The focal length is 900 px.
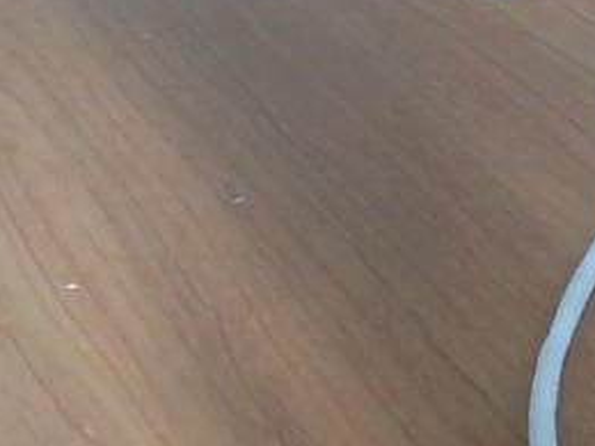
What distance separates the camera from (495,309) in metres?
0.206

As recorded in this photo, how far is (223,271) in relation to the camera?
0.229 metres

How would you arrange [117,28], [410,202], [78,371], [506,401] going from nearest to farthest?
[506,401], [78,371], [410,202], [117,28]

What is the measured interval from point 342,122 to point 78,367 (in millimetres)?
103

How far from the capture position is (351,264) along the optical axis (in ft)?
0.736

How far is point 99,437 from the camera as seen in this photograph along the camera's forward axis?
20.0 centimetres

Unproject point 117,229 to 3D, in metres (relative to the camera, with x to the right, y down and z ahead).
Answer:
(-0.048, 0.002, 0.246)

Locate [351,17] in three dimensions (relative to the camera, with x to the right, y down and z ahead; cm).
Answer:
(1.8, -6.9, 30.2)

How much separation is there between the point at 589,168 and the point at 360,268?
0.224 feet

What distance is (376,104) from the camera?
0.876ft

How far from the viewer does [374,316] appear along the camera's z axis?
21.1 centimetres

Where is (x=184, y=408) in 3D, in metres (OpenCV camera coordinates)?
(-0.025, 0.041, 0.202)

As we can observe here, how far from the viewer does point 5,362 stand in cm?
21.9

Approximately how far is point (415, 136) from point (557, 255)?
59 mm

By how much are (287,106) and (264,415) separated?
0.108 meters

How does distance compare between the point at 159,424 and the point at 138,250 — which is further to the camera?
the point at 138,250

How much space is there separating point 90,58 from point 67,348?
0.123m

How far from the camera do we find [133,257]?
9.36 inches

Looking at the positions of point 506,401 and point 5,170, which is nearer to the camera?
point 506,401

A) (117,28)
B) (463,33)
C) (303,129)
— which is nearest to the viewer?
(303,129)

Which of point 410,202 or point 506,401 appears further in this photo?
point 410,202

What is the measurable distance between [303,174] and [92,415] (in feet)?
0.284

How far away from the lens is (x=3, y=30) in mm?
328
